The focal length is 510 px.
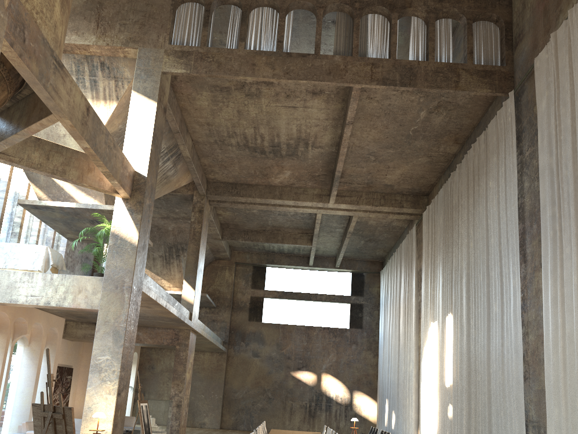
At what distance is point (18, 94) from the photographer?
8750mm

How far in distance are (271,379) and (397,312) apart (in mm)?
8129

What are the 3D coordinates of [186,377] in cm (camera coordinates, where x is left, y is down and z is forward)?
(351, 544, 1685)

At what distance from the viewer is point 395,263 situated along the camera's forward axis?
2315cm

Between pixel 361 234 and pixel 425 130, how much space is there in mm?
9347

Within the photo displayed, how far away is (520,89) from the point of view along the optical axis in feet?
38.2

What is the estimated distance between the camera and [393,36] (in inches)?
489

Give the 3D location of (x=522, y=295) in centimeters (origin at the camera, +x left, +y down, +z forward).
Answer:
(-475, 158, 1022)

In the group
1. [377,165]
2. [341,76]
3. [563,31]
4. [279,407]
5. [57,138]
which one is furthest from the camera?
[279,407]

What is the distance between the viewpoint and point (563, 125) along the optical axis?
359 inches

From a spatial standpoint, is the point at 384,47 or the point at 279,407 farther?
the point at 279,407

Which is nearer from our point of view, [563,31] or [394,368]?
[563,31]

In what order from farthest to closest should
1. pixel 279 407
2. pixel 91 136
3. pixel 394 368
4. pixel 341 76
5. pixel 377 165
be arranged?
1. pixel 279 407
2. pixel 394 368
3. pixel 377 165
4. pixel 341 76
5. pixel 91 136

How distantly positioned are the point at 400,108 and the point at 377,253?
13455mm

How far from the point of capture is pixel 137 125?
11.7 metres

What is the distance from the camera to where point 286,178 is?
60.5ft

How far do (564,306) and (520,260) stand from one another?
92.7 inches

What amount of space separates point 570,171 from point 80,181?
903 centimetres

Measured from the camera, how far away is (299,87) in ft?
43.6

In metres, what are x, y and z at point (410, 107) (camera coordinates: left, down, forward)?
(-3.16, -2.82, 13.73)

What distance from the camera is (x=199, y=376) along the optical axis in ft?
83.5

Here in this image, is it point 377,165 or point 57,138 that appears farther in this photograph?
point 377,165

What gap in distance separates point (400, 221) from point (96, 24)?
1377 centimetres
